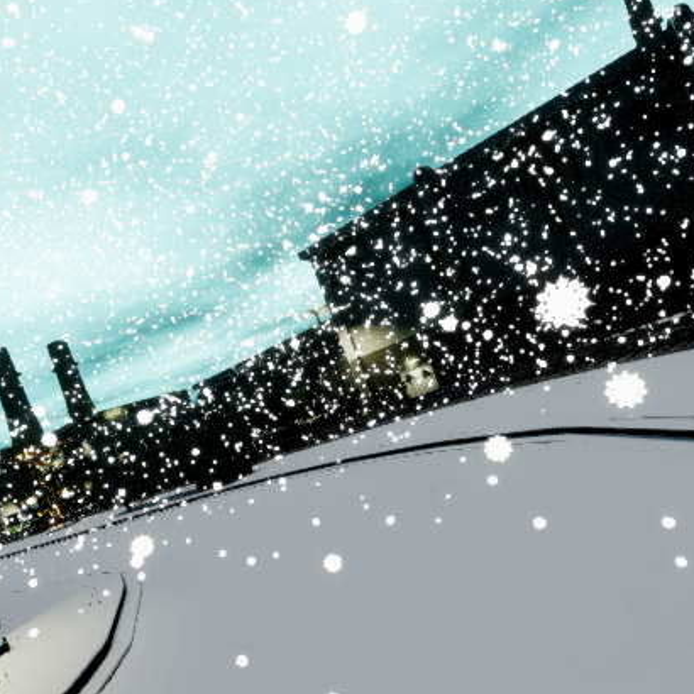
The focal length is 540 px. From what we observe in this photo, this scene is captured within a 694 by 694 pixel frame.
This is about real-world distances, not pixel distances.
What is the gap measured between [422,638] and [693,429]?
6.50 meters

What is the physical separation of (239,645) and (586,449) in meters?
8.29

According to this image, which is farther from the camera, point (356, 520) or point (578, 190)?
point (578, 190)

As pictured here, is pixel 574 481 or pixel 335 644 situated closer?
pixel 335 644

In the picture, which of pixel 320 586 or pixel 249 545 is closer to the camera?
pixel 320 586

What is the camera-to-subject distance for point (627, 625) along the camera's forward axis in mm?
5156

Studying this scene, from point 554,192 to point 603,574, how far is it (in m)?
37.2

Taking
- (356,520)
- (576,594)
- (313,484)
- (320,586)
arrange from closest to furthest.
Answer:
1. (576,594)
2. (320,586)
3. (356,520)
4. (313,484)

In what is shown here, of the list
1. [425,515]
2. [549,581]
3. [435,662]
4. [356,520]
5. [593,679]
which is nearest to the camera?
[593,679]

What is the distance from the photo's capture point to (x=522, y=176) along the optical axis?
40.4m

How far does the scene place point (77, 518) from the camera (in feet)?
173

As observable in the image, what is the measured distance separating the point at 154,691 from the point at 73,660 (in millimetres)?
2796

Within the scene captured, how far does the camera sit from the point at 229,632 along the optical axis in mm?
8421

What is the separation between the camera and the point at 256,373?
65994 millimetres

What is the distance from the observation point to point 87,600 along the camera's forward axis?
43.3ft

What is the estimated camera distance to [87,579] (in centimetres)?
1631

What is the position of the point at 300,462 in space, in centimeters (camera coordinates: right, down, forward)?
(-253, 620, 2787)

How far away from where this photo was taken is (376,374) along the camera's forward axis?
48.1 m

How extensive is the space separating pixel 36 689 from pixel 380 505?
8.21 metres

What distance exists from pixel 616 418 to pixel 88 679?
38.6ft

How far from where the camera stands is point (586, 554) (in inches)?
274

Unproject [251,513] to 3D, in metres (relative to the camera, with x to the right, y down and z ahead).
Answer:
(-3.56, 6.19, 19.19)

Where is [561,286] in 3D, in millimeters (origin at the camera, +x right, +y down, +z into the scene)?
(686, -183, 1844)
